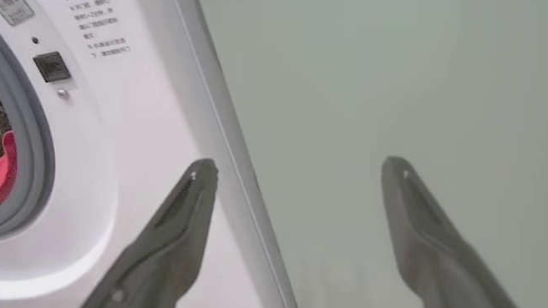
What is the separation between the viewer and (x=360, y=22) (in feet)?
0.923

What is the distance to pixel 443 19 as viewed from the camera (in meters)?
0.273

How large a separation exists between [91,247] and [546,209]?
1.495 ft

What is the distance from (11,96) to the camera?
1.186 ft

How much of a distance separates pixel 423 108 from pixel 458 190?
0.301ft

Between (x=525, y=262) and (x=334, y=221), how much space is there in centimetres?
19.6

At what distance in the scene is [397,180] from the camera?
0.319 ft

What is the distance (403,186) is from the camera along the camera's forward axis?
95mm

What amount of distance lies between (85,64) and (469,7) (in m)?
0.279

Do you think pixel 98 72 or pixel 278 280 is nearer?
pixel 98 72

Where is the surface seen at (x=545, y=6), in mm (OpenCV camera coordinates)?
(183, -99, 259)

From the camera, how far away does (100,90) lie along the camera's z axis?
0.323m

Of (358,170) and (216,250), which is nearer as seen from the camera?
(358,170)

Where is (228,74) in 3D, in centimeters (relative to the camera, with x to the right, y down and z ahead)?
(-3.4, -6.1, 31.6)

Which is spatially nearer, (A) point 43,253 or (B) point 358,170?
(B) point 358,170

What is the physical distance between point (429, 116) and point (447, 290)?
26.6cm

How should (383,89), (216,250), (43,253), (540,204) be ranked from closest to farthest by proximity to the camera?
1. (383,89)
2. (540,204)
3. (216,250)
4. (43,253)

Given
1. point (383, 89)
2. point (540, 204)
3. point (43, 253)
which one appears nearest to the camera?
point (383, 89)

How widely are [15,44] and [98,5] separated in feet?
0.334

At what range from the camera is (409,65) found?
294 mm

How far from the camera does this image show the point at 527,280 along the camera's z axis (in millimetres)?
407

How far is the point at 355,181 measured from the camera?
36.1cm

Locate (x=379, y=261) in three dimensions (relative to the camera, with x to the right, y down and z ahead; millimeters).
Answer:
(108, 110, 415)
